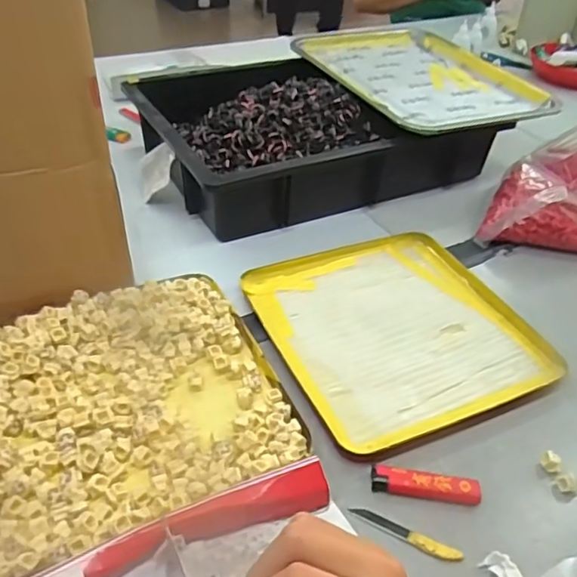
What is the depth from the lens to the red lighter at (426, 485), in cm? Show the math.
Edge pixels: (371, 476), (481, 493)
Real size parallel to the image plane ~ 8.4 cm
Size in pixels = sqrt((481 - 371)**2 + (493 - 476)**2) = 111 px
Focal length ~ 570 px
Distance from the camera = focal length * real size / size in pixels = 570 * 8.4 / 111 = 43.1 cm
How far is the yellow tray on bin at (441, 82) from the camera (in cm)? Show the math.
Edge pixels: (291, 44), (559, 111)
Real size parallel to the image plane ~ 41.4 cm
Size in pixels = sqrt((559 - 291)**2 + (111 - 44)**2) = 276 px
Distance from the camera = focal length * real size / size in pixels = 570 * 41.4 / 276 = 85.5 cm
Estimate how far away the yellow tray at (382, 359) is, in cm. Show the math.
Edge pixels: (240, 279), (564, 373)
Real size parallel to the image plane ~ 33.4 cm
Size in pixels = sqrt((564 - 240)**2 + (373 - 279)**2) = 337 px
Distance from the camera = focal length * real size / size in pixels = 570 * 33.4 / 337 = 56.5 cm
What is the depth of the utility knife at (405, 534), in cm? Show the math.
Edge pixels: (348, 509), (462, 560)
Real size parallel to the image plane ~ 8.8 cm
Size in pixels = sqrt((462 - 348)**2 + (560 - 509)**2) = 125 px
Distance from the camera = focal length * real size / size in pixels = 570 * 8.8 / 125 = 40.1 cm
